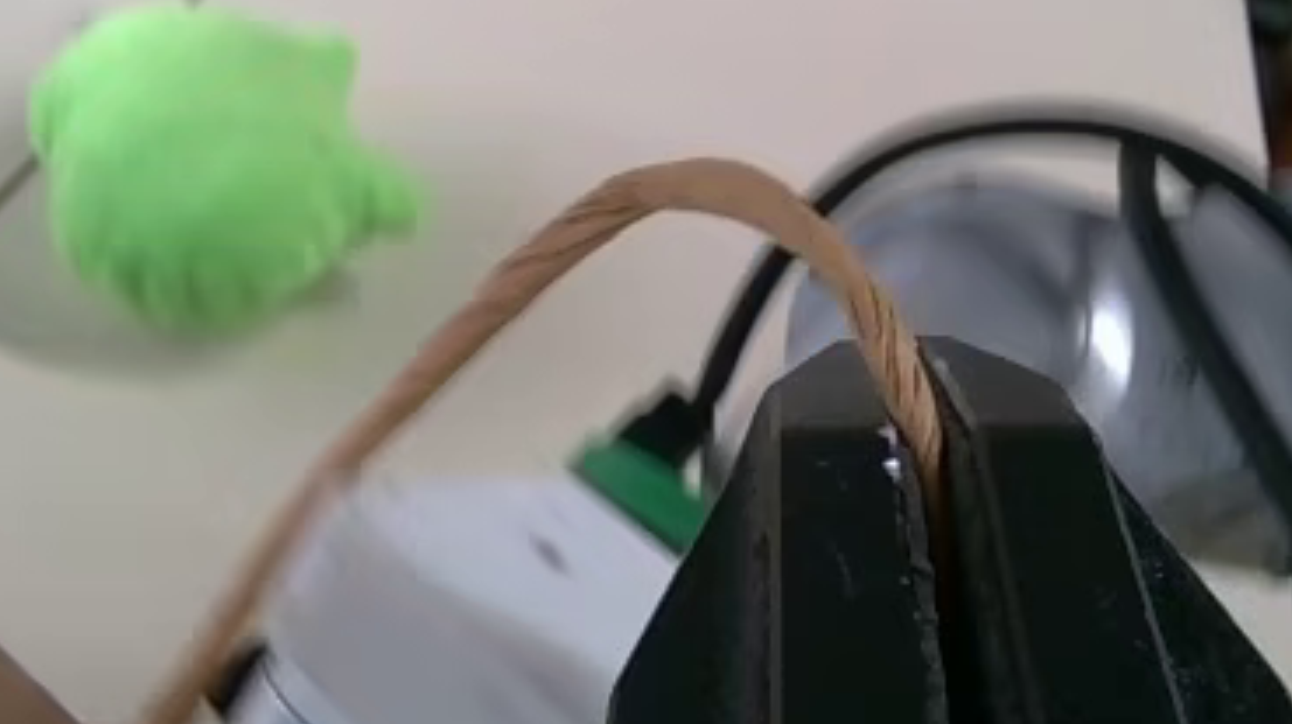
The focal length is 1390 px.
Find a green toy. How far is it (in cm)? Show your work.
Position in the image: (211, 176)
Edges: (55, 223), (347, 96)
Size in the image = sqrt((347 - 55)**2 + (223 - 96)**2) = 318 px
Actual size ~ 7.4 cm
Distance = focal length * actual size / size in the image = 1390 * 7.4 / 318 = 32.3 cm
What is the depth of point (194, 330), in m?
0.334
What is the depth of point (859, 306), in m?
0.087
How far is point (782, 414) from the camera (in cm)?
7.8
